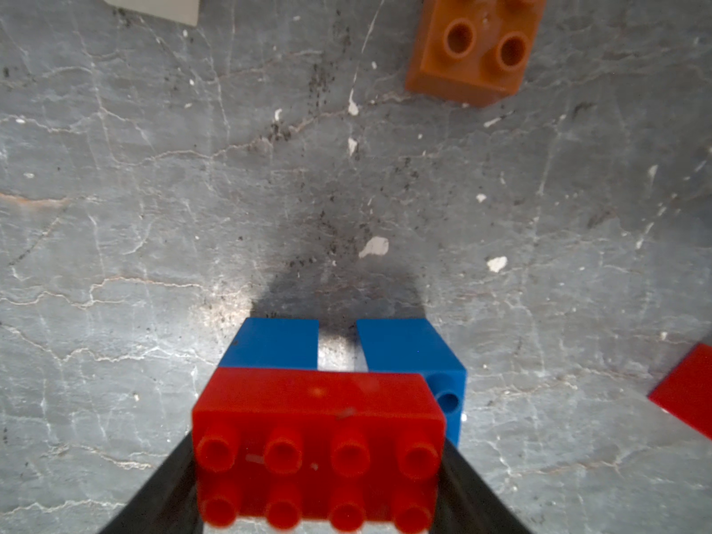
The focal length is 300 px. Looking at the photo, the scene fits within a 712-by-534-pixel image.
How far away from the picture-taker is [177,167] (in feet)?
0.36

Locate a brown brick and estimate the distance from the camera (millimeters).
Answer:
[470,51], 96 millimeters

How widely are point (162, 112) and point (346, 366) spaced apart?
4.86 inches

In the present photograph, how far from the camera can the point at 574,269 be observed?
139mm

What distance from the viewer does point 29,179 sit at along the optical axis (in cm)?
10.4

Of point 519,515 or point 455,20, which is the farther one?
point 519,515

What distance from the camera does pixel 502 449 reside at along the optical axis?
159 mm

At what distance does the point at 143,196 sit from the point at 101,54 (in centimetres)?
4.8

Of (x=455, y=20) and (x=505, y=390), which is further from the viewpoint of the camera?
(x=505, y=390)

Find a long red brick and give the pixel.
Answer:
[711,407]

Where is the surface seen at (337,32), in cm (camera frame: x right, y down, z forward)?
(-0.7, -7.8, 10.6)

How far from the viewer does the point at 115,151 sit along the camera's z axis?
106 mm

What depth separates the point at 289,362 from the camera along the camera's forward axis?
0.321 ft

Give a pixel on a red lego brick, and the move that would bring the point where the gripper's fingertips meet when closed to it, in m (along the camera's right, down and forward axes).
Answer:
[318, 444], offset (0.002, -0.009, -0.019)

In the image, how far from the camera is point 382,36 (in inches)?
4.28

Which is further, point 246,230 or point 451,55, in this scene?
point 246,230

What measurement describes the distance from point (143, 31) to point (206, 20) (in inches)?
0.91

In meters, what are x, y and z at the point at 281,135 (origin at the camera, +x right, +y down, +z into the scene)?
(-0.029, -0.047, 0.112)

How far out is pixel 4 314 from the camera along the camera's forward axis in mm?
114

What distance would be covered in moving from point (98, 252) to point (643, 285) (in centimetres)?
23.1
